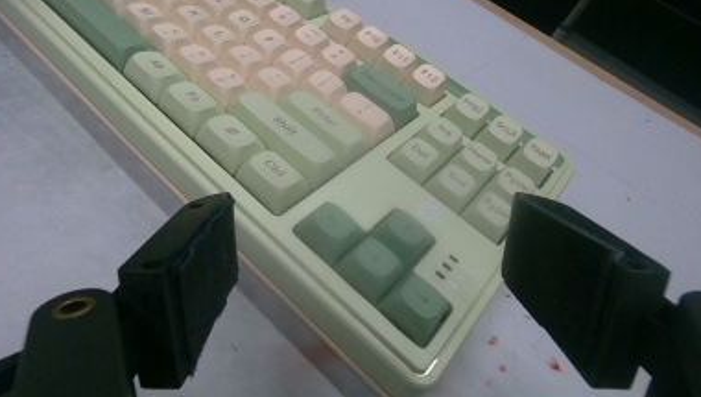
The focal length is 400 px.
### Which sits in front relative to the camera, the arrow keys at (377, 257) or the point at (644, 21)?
The arrow keys at (377, 257).

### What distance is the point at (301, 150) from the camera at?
0.153 metres.

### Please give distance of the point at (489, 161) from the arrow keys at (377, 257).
0.077 metres.

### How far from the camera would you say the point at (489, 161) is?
0.177 metres.

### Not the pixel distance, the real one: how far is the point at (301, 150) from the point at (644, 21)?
1.623 metres.

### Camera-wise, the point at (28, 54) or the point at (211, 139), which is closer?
The point at (211, 139).

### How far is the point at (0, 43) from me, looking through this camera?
0.183 metres.

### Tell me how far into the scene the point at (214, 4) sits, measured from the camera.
0.202 metres.

